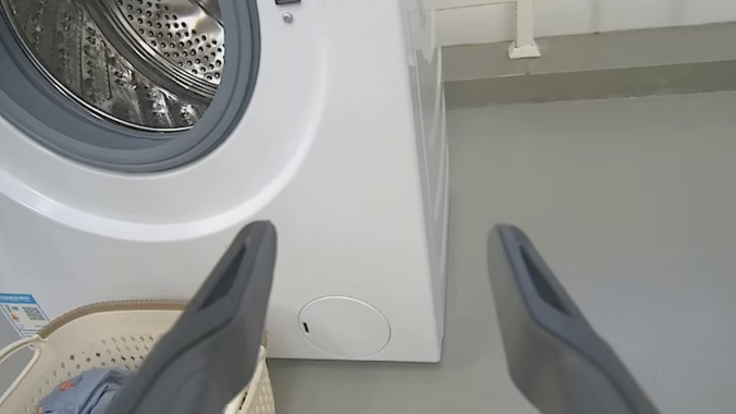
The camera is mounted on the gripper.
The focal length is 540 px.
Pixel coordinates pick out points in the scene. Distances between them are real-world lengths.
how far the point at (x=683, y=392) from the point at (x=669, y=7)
My estimate is 99 centimetres.
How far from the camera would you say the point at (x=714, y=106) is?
The depth is 108 centimetres.
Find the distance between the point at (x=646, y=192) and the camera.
87 centimetres, roughly.
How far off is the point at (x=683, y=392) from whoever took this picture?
Looks like 58 centimetres.
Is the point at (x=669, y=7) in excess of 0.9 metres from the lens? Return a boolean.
true
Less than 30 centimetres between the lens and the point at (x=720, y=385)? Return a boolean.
false
